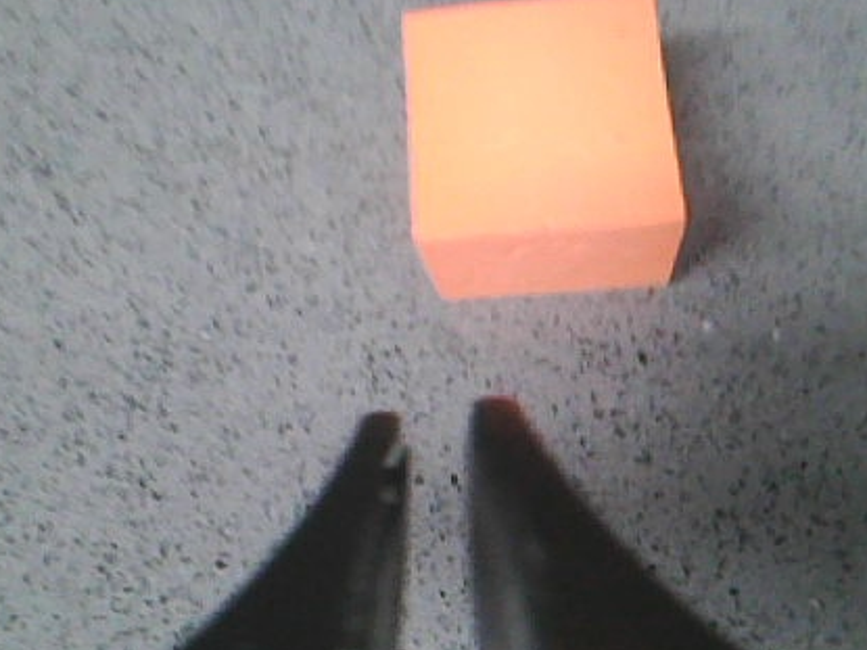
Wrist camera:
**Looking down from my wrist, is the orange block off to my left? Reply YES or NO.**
NO

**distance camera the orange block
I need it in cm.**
about 23.1 centimeters

